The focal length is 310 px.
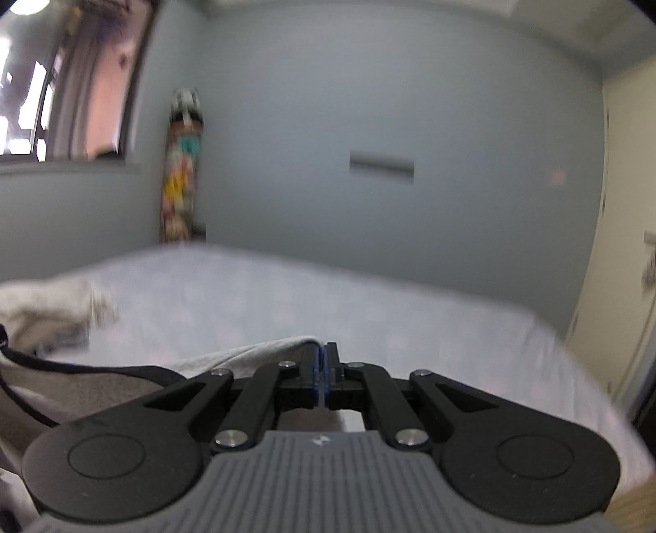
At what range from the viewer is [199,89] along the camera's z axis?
1.977 m

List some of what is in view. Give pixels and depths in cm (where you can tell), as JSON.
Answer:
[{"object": "garment", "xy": [246, 357]}, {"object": "colourful board", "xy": [181, 172], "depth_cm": 199.5}]

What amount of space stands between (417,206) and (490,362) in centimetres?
132.5

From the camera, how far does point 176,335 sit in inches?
25.00

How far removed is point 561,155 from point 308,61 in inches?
74.35

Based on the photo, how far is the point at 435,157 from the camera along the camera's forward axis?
5.762ft

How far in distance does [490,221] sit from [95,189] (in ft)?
8.337

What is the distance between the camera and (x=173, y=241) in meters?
2.124

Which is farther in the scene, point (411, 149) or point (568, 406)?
point (411, 149)

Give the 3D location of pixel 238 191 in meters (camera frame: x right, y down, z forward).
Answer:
(-0.639, -0.609, 2.087)

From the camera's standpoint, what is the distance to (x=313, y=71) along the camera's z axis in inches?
70.30

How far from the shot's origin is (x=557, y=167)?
1562mm

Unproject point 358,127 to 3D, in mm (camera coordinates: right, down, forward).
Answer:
(202, -963, 1825)

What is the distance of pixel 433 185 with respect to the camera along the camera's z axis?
5.895 ft

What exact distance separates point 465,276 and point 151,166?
236.8 cm

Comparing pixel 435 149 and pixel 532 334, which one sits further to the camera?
pixel 435 149

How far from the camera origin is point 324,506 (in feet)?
0.127

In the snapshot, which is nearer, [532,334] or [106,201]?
[532,334]
